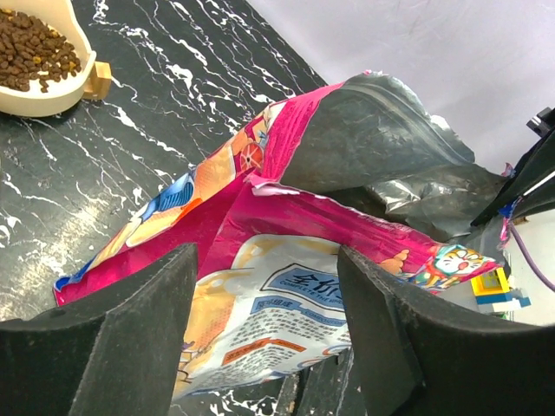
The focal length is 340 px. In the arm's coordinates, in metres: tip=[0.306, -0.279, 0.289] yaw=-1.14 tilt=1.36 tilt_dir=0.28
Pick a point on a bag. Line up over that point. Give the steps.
Bag: at (347, 216)
Where the gripper would land: (266, 252)
Error right in the image ≈ 0.011 m
Error up in the image ≈ 0.006 m
Image right, in the arm's axes = (cos(yaw), sin(yaw)) = (cos(-1.14), sin(-1.14)) = (0.418, -0.909)
Image up, in the arm's axes = (-sin(yaw), cos(yaw)) = (0.909, 0.418)
Move = error right × image right + error up × image up = 0.011 × (0.418, -0.909) + 0.006 × (0.909, 0.418) = (0.010, -0.007) m
Goal = tip + move = (0.306, -0.279) + (0.010, -0.007) = (0.316, -0.286) m
Distance to move = √(0.010² + (-0.007)²) = 0.012 m
Already lined up (within 0.02 m)? 0.012 < 0.02, so yes
